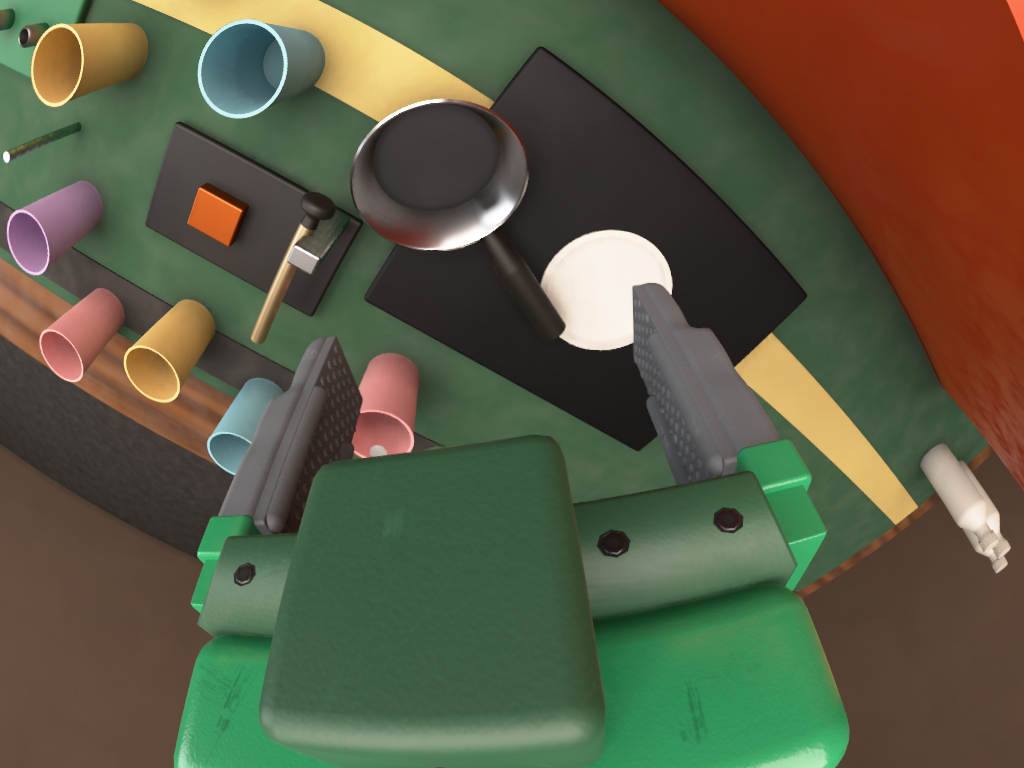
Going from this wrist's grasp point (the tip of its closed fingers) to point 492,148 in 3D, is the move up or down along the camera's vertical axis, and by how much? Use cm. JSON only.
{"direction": "up", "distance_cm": 14.4}

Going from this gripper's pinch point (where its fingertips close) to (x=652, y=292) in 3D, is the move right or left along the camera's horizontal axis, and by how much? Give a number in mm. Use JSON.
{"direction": "right", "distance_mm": 50}

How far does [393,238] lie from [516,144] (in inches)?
4.02

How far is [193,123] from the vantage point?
0.933 ft

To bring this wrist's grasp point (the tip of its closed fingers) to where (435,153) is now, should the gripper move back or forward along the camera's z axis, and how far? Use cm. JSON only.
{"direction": "forward", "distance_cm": 13.6}

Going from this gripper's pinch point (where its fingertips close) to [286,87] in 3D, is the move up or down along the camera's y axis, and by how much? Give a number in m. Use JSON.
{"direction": "up", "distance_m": 0.156}

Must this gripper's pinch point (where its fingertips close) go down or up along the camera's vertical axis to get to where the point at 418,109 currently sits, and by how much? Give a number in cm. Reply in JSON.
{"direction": "up", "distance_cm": 15.6}

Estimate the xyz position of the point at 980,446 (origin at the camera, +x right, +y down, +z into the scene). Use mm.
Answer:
(835, 111, 581)

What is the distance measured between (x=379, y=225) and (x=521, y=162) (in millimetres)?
101

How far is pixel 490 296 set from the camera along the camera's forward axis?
1.266 feet

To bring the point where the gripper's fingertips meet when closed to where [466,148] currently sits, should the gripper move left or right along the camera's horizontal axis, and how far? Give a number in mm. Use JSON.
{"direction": "left", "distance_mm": 22}

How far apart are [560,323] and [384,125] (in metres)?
0.200

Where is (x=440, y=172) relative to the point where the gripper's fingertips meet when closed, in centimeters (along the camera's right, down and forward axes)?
(-4.0, -13.0, 14.9)

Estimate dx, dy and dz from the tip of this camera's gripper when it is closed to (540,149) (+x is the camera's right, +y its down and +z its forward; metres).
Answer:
(0.028, -0.151, 0.156)

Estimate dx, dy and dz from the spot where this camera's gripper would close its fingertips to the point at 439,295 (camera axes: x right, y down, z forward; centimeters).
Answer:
(-5.0, -5.8, 22.6)

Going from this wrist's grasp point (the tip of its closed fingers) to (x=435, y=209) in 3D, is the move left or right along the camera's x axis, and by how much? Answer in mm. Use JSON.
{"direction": "left", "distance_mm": 47}

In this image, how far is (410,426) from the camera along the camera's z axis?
37.7cm

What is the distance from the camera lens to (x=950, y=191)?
5.92 inches

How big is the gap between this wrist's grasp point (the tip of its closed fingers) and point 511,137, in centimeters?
17.9

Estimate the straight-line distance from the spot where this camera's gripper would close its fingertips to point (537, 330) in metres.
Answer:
0.233
